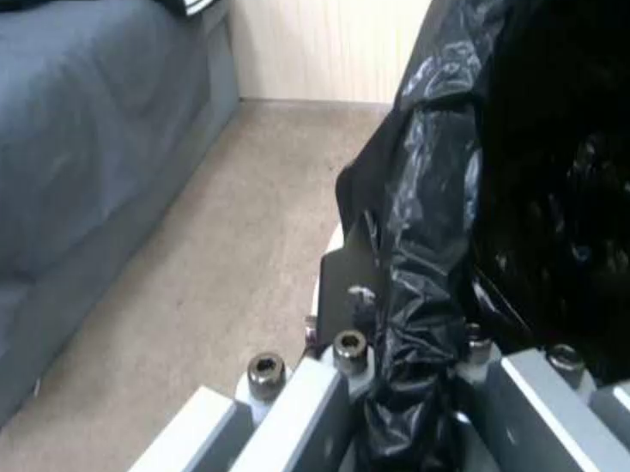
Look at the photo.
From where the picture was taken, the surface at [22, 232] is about 51.5 cm away.
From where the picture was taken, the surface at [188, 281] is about 70.0 cm away.
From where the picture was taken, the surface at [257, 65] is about 102.0 cm away.
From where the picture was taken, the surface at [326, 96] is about 100.1 cm away.
